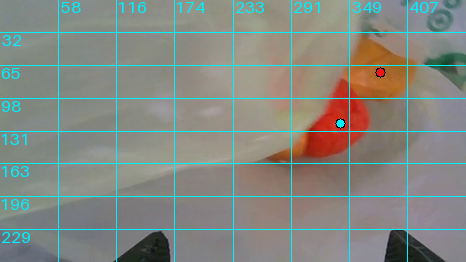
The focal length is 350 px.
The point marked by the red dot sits 232 mm from the gripper's fingertips.
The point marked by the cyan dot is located 164 mm from the end effector's fingertips.
